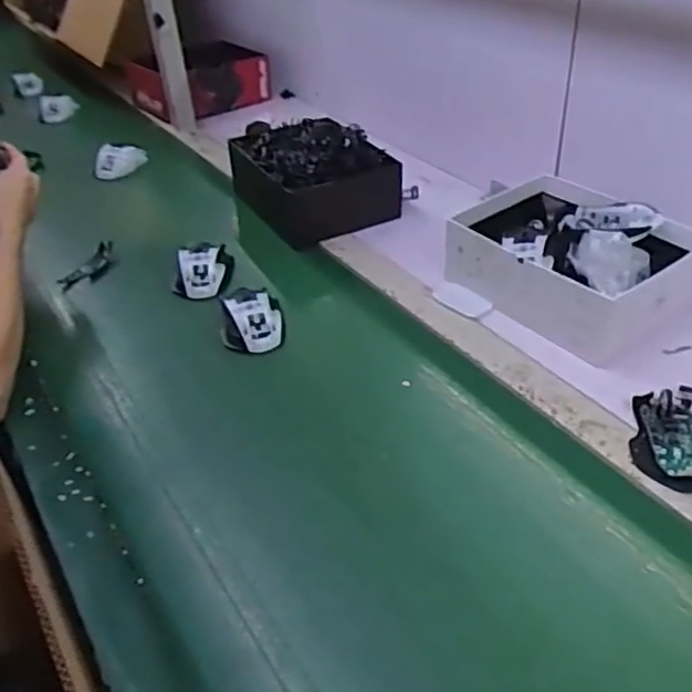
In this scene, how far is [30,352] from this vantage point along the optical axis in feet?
2.646

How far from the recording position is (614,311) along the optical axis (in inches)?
27.69

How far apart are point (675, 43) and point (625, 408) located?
43.7 centimetres

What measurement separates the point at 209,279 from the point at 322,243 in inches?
6.79

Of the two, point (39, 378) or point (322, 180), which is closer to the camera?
point (39, 378)

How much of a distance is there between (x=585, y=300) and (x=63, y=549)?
0.552 meters

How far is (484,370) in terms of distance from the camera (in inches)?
28.84

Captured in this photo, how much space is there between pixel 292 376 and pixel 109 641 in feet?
1.058

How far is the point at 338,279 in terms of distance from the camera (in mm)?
933

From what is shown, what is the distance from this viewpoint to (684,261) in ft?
2.494

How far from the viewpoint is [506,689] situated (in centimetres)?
50.4

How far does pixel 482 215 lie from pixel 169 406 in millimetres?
453

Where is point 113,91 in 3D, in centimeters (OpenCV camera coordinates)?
(-47.9, -52.5, 141.0)

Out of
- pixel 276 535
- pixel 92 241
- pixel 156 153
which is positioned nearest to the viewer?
pixel 276 535

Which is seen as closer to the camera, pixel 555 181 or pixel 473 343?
pixel 473 343

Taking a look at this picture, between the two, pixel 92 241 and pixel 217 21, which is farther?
pixel 217 21

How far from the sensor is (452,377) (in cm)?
72.9

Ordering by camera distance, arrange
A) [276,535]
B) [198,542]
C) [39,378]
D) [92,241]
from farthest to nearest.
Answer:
[92,241] > [39,378] > [276,535] > [198,542]

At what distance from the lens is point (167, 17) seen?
4.072 ft

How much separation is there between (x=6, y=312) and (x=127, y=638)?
0.375 m

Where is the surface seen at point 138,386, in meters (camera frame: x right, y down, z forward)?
(-0.222, 0.043, 0.734)

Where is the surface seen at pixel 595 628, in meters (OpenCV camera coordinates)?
(0.190, 0.216, 0.523)

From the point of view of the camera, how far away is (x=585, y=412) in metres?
0.683
